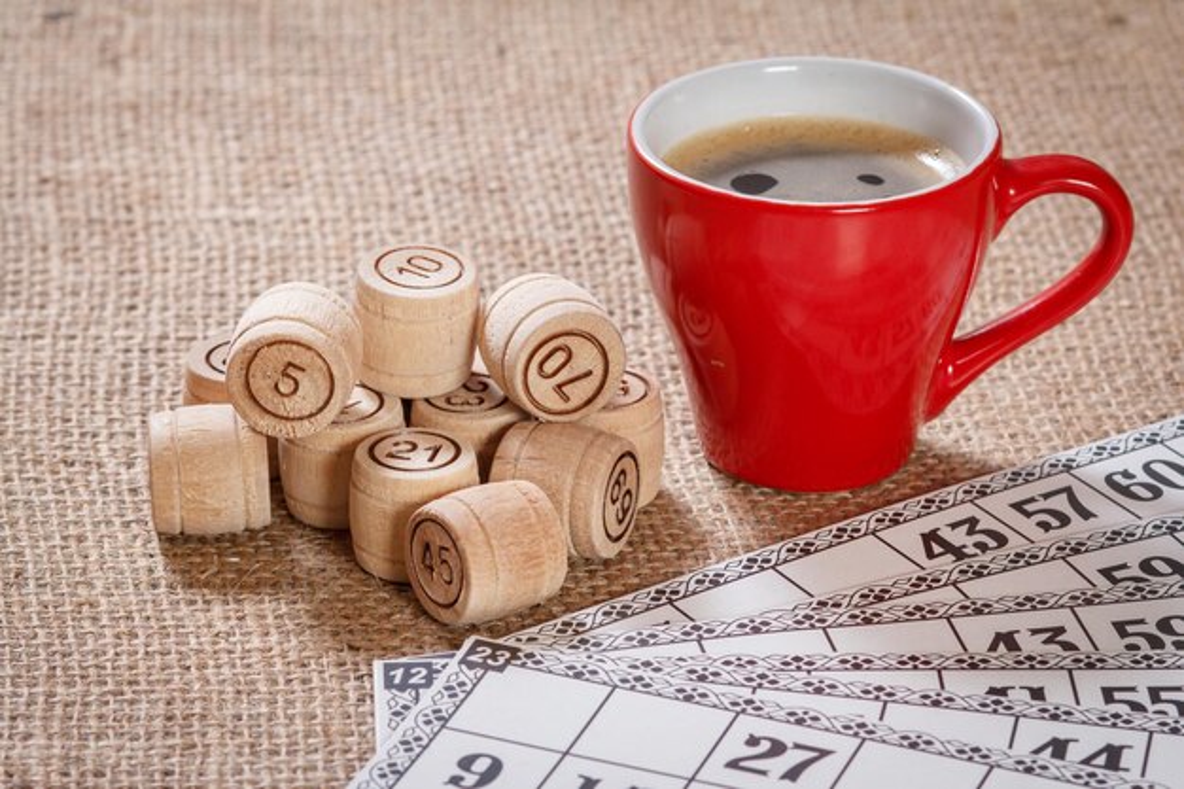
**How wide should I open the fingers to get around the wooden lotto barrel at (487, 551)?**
2.0 cm

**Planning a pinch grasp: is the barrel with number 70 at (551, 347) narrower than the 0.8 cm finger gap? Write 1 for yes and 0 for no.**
0

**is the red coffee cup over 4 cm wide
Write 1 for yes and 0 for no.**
1

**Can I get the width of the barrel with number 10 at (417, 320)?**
1.9 cm

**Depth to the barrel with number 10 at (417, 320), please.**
44.1 cm

